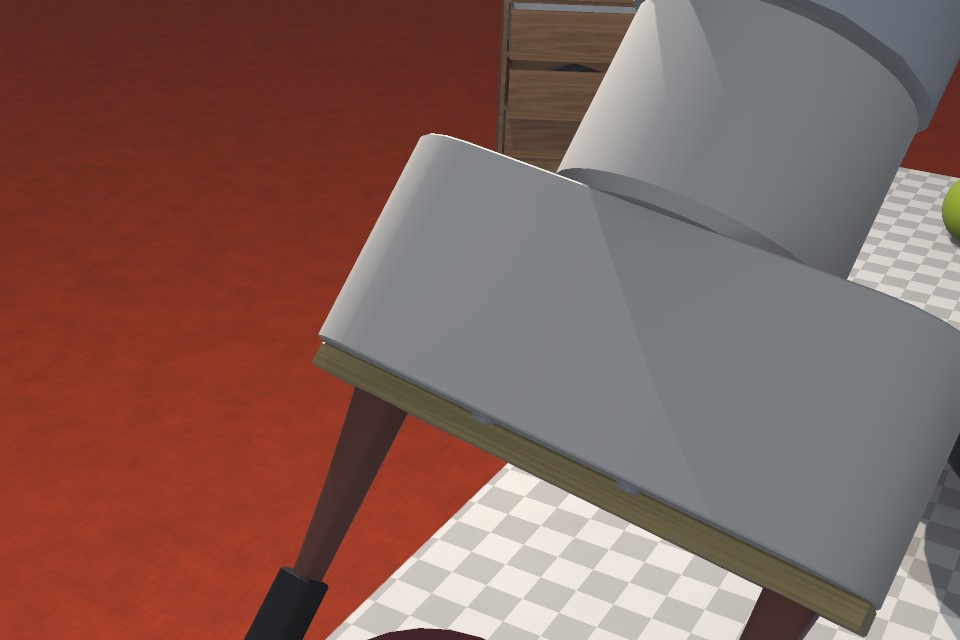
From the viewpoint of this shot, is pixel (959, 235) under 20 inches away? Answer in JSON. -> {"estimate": false}
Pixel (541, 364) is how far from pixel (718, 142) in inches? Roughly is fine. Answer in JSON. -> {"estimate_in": 2}
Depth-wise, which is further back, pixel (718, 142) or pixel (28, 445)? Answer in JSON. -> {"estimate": "pixel (28, 445)"}
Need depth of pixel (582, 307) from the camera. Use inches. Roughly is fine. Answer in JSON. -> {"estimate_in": 10}
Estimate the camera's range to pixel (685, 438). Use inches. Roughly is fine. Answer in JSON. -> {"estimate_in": 9}
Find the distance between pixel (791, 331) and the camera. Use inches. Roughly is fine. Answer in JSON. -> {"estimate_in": 9}
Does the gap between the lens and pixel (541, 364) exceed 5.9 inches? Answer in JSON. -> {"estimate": true}
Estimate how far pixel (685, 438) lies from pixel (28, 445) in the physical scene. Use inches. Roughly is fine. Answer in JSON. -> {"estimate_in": 75}
